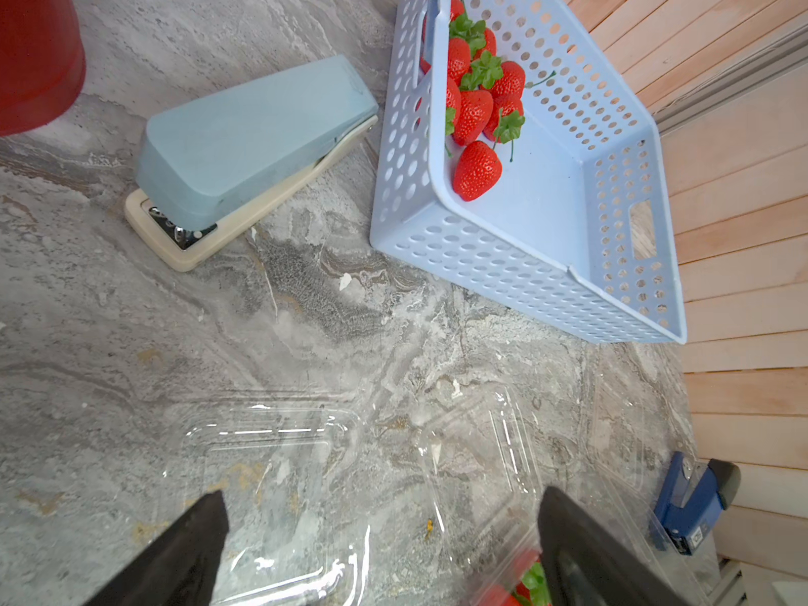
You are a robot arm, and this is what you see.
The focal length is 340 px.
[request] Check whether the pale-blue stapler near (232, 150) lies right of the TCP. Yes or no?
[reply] no
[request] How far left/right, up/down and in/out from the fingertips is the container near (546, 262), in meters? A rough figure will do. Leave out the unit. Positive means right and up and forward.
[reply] (+0.10, +0.02, +0.14)
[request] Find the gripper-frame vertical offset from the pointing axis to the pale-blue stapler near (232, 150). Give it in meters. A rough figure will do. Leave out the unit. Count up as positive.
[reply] +0.08
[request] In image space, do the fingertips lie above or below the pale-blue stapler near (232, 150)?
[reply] below
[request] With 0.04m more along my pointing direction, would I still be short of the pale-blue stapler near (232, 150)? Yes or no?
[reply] yes
